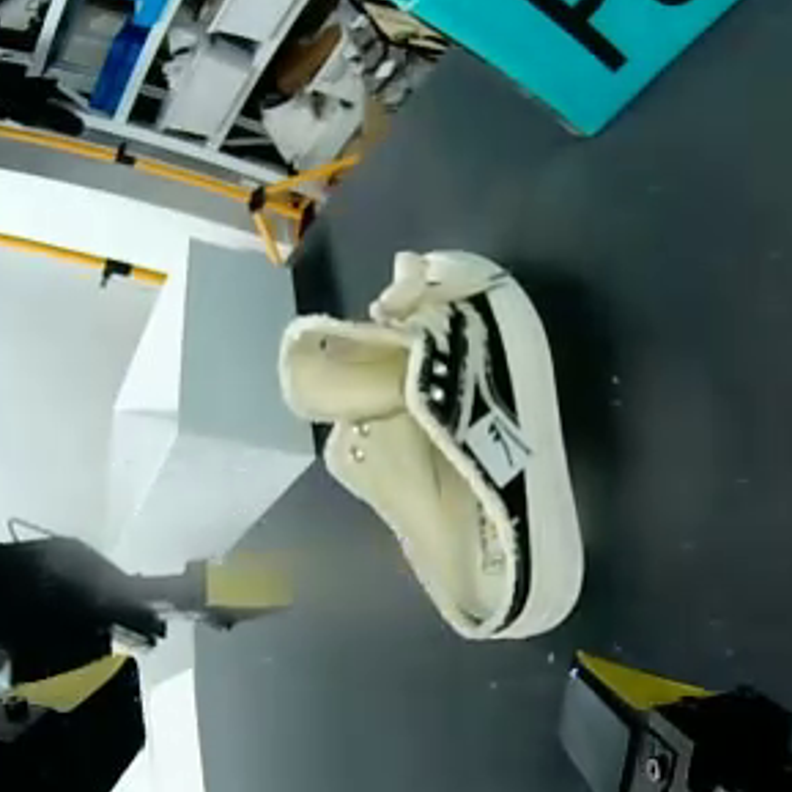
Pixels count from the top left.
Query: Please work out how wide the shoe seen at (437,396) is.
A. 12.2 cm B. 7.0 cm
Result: A.
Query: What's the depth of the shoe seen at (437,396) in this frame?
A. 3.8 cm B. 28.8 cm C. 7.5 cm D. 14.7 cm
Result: B.
